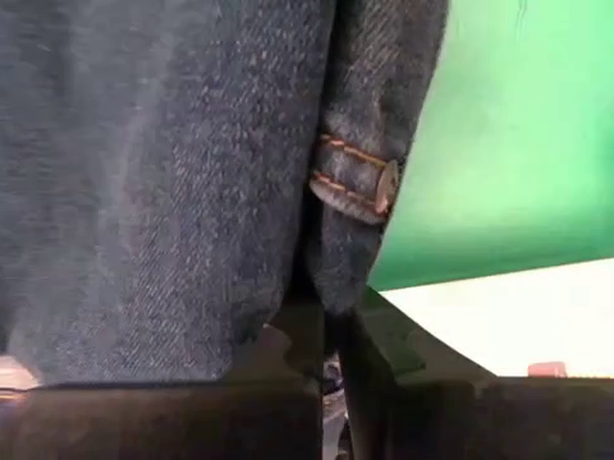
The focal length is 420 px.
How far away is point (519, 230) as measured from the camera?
0.188m

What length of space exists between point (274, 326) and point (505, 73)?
5.65 inches

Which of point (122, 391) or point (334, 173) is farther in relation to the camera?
point (334, 173)

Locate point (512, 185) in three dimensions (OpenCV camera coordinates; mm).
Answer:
(87, -19, 181)

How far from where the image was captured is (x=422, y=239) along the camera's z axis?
0.197 m

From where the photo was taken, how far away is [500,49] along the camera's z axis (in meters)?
0.159

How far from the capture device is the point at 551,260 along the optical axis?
7.48 inches

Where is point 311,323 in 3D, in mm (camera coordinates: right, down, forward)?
(1, 17, 75)

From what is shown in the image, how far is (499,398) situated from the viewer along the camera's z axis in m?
0.037

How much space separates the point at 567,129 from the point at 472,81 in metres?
0.042

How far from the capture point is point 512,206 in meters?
0.185

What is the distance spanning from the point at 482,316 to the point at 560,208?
0.056 metres

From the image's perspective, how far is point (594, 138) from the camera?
0.550 feet

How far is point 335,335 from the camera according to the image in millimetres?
89

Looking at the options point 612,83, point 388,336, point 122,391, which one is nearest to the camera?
point 122,391

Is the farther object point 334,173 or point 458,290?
point 458,290

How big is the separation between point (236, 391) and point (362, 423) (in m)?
0.049

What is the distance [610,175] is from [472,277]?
6.8 centimetres

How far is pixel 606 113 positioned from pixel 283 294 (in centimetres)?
15.1

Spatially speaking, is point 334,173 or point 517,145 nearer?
point 334,173

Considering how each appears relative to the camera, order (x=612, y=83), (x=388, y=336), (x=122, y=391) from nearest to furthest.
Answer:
(x=122, y=391)
(x=388, y=336)
(x=612, y=83)

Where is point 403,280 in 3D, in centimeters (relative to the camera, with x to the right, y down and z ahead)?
(4.7, 2.5, 20.6)

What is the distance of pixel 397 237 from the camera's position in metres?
0.199
